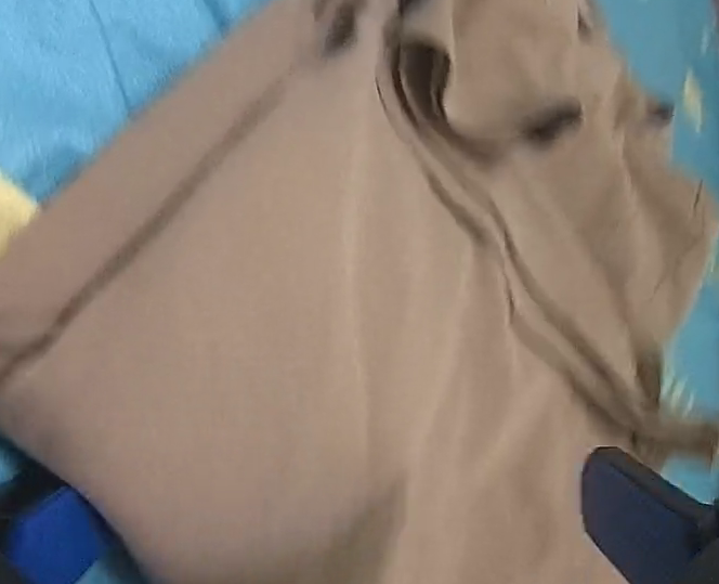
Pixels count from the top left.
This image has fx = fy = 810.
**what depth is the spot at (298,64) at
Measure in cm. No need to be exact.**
21 centimeters

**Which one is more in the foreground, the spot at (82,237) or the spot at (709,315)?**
the spot at (82,237)

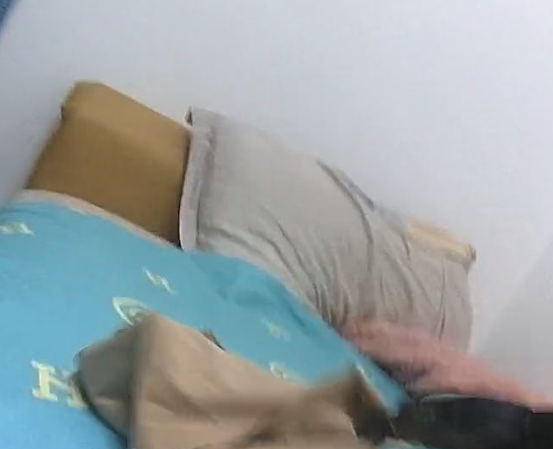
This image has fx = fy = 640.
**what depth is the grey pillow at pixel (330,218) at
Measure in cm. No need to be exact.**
117 centimeters

